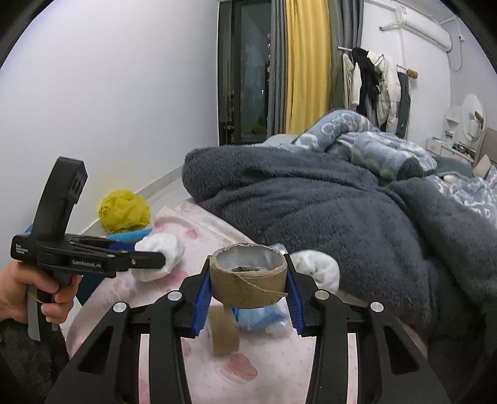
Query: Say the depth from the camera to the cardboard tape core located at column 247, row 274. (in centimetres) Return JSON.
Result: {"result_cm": 9.1}
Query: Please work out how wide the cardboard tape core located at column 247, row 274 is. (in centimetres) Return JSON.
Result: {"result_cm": 4.0}
